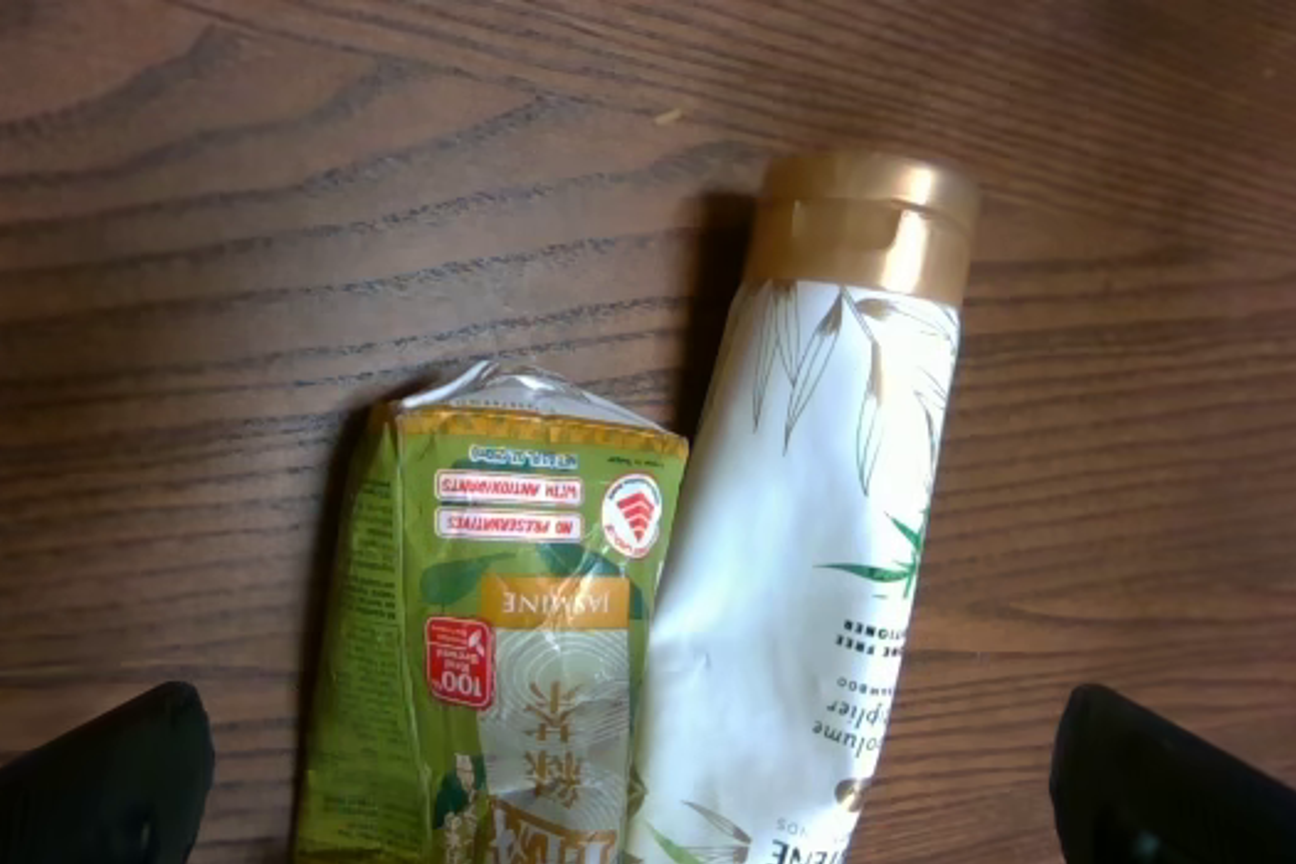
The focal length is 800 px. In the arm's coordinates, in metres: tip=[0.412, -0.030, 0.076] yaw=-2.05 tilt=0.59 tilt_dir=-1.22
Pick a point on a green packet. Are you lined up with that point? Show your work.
Green packet: at (512, 477)
Going straight down, the gripper lands at: (515, 647)
Offset right in the image ≈ 0.000 m
Offset up in the image ≈ 0.027 m
Image right, in the arm's axes = (cos(yaw), sin(yaw)) = (cos(-2.05), sin(-2.05)) = (-0.461, -0.887)
Image up, in the arm's axes = (-sin(yaw), cos(yaw)) = (0.887, -0.461)
Move = offset right · image right + offset up · image up = 0.000 · (-0.461, -0.887) + 0.027 · (0.887, -0.461) = (0.024, -0.012) m
Goal = tip + move = (0.412, -0.030) + (0.024, -0.012) = (0.436, -0.042) m
Distance to move = √(0.024² + (-0.012)²) = 0.027 m
Lined up (within 0.02 m)? 0.027 ≥ 0.02, so no
